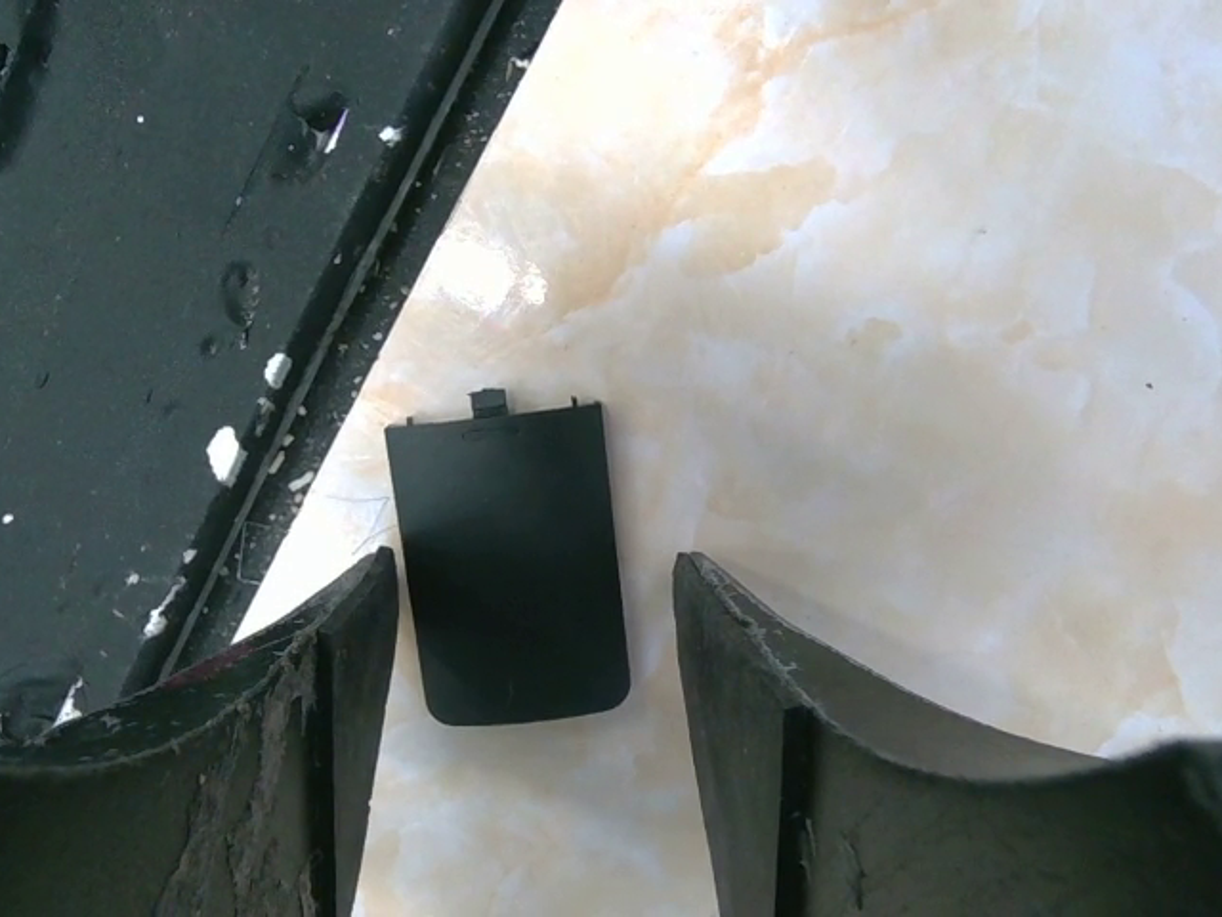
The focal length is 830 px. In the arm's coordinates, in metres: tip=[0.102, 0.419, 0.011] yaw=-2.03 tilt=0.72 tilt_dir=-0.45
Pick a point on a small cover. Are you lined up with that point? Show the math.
Small cover: at (506, 554)
Spot straight below the gripper: (534, 577)
Gap right in the picture ~ -0.004 m
Gap up in the picture ~ 0.004 m
Picture right, in the arm's axes = (cos(yaw), sin(yaw)) = (cos(-2.03), sin(-2.03)) = (-0.443, -0.896)
Picture up, in the arm's axes = (-sin(yaw), cos(yaw)) = (0.896, -0.443)
Move = gap right * picture right + gap up * picture up = -0.004 * (-0.443, -0.896) + 0.004 * (0.896, -0.443) = (0.005, 0.002) m
Goal = tip + move = (0.102, 0.419) + (0.005, 0.002) = (0.107, 0.421) m
Length of the move = sqrt(0.005**2 + 0.002**2) = 0.005 m
Lined up (within 0.02 m)? 0.005 < 0.02, so yes
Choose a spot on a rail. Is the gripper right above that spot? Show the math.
Rail: at (33, 287)
Spot straight below the gripper: (534, 577)
Gap right in the picture ~ -0.088 m
Gap up in the picture ~ 0.051 m
Picture right, in the arm's axes = (cos(yaw), sin(yaw)) = (cos(-2.03), sin(-2.03)) = (-0.443, -0.896)
Picture up, in the arm's axes = (-sin(yaw), cos(yaw)) = (0.896, -0.443)
Move = gap right * picture right + gap up * picture up = -0.088 * (-0.443, -0.896) + 0.051 * (0.896, -0.443) = (0.085, 0.056) m
Goal = tip + move = (0.102, 0.419) + (0.085, 0.056) = (0.187, 0.475) m
Length of the move = sqrt(0.085**2 + 0.056**2) = 0.102 m
Lined up (within 0.02 m)? 0.102 >= 0.02, so no
